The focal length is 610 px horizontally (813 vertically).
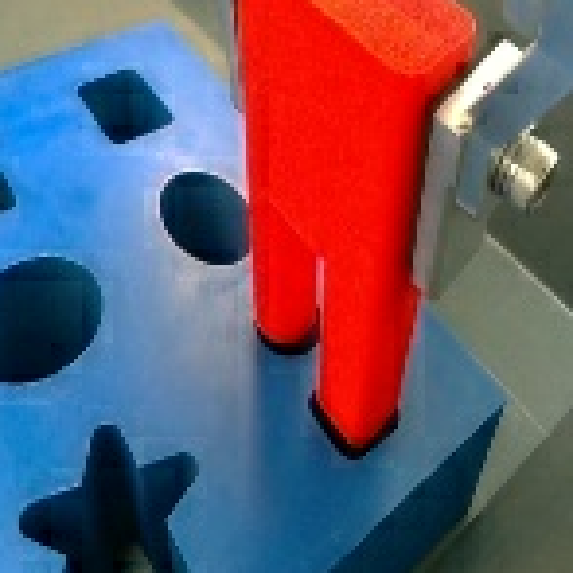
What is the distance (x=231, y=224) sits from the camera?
25.2 centimetres

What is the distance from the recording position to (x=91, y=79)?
281mm

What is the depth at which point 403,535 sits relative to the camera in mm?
180

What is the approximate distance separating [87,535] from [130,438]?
0.083 feet

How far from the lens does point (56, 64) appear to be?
0.286m

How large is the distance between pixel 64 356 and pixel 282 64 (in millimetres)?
153

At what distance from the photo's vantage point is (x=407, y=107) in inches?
3.97

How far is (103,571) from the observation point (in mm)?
191

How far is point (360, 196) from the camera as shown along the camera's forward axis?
0.116 metres

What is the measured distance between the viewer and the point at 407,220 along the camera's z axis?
0.118 metres

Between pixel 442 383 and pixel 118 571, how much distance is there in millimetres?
116

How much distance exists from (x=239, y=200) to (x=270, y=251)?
0.078 m

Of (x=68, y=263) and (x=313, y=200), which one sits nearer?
(x=313, y=200)

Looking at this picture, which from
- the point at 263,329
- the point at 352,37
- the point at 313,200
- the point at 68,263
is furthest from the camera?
the point at 68,263

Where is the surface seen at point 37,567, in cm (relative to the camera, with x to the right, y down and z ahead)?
(-6.1, 5.2, 15.3)

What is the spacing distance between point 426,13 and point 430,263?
1.37 inches

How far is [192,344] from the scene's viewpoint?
0.195m

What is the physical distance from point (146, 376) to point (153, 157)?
0.285ft

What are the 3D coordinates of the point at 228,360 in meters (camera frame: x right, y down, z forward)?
(-0.018, 0.017, 0.192)

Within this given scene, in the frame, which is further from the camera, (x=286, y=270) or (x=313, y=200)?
(x=286, y=270)

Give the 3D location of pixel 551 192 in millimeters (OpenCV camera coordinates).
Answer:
(125, -33, 280)

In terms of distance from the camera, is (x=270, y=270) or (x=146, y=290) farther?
(x=146, y=290)

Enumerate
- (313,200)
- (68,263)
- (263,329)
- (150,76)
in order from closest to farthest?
(313,200) → (263,329) → (68,263) → (150,76)
